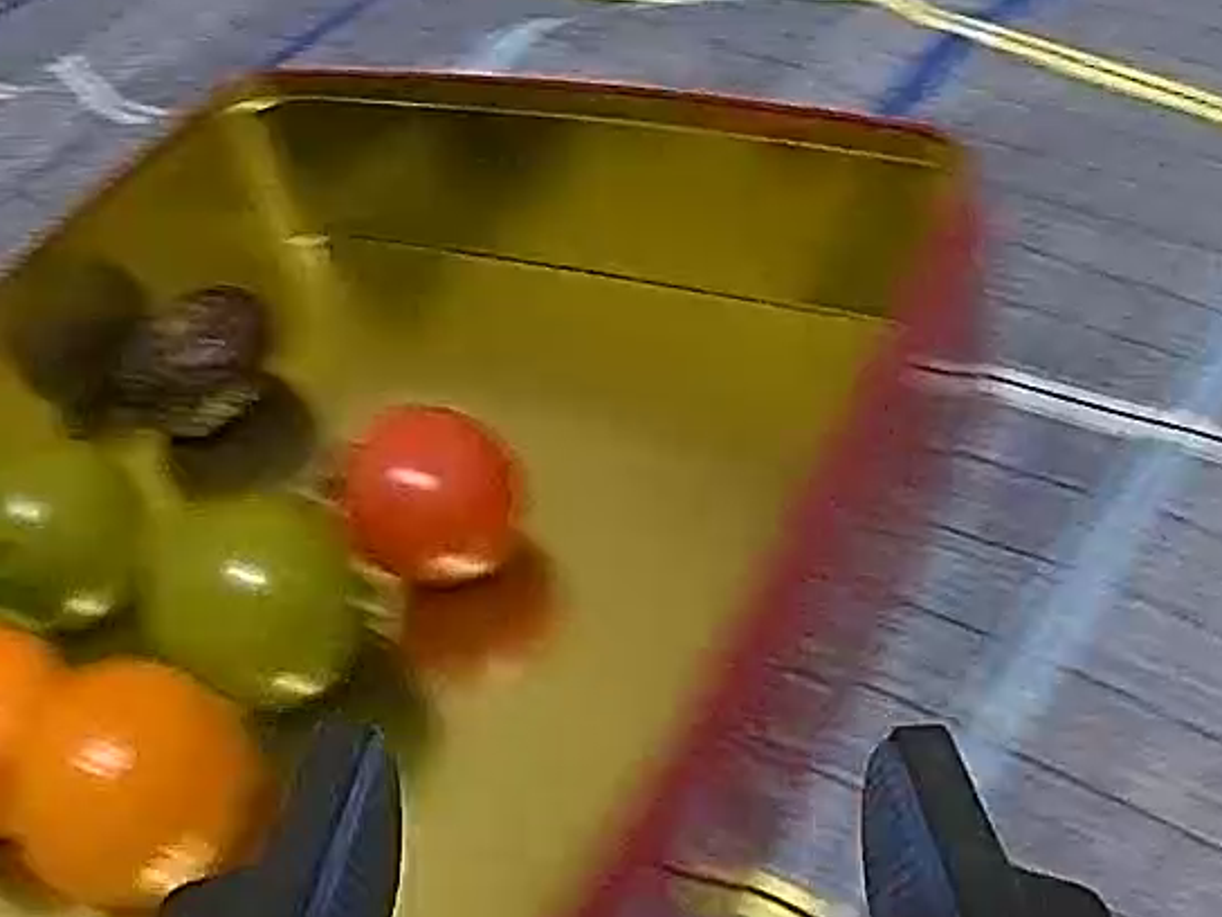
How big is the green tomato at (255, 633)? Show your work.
Physical size ≈ 3.4 cm
Edges: (233, 497), (268, 710)
Apparent size = √((268 - 233)² + (710 - 497)²) = 216 px
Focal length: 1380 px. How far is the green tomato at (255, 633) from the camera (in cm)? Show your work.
Depth = focal length × physical size / apparent size = 1380 × 3.4 / 216 = 21.7 cm
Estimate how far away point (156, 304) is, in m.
0.296
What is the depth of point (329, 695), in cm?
22.9
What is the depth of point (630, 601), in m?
0.233
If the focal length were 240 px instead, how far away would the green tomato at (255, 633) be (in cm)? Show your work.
Depth = focal length × physical size / apparent size = 240 × 3.4 / 216 = 3.8 cm
